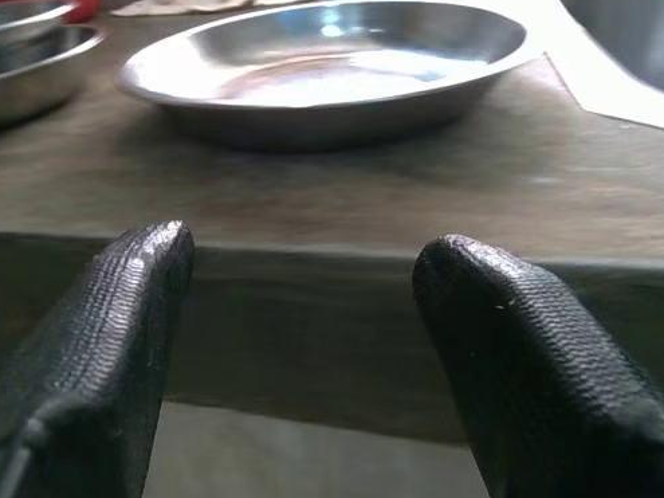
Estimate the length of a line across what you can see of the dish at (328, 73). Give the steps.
Physical size ~ 15.4 cm
Endpoints: (148, 101), (533, 42)
Size in the image = sqrt((533 - 148)**2 + (101 - 42)**2) = 389 px
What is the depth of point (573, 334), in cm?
6.4
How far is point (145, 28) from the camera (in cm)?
50.3
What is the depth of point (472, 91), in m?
0.19
